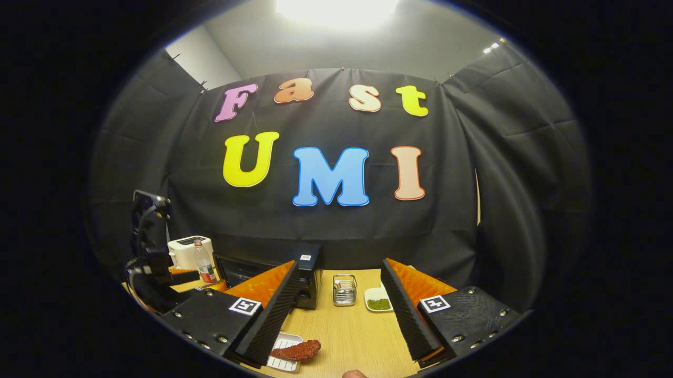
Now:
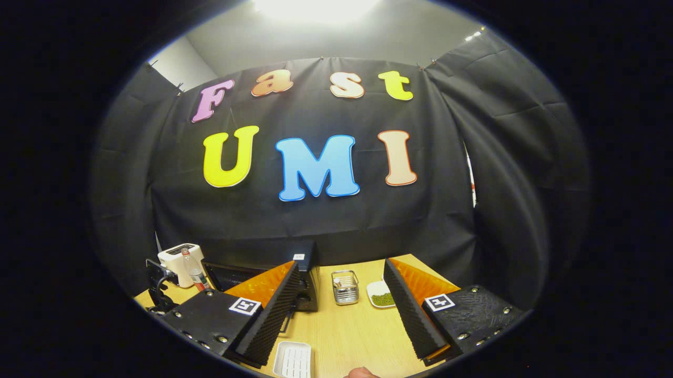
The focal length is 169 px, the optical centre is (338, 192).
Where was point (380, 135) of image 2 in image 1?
[393, 150]
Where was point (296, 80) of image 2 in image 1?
[317, 90]
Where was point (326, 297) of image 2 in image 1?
[325, 298]
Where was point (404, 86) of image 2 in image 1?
[420, 102]
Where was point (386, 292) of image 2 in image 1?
[382, 297]
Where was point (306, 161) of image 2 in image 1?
[321, 170]
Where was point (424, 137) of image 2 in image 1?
[435, 154]
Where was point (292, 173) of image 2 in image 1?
[306, 180]
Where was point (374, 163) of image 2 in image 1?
[385, 176]
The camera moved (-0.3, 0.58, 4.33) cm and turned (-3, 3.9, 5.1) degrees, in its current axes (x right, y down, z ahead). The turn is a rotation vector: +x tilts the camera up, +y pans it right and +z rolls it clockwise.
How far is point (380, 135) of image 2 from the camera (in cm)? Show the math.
Same point in image 1: (393, 150)
Lens distortion: too large to triangulate
Estimated depth ≈ 73.1 cm
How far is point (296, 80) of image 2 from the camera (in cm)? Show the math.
Same point in image 1: (317, 90)
Lens distortion: too large to triangulate
Estimated depth ≈ 70.1 cm
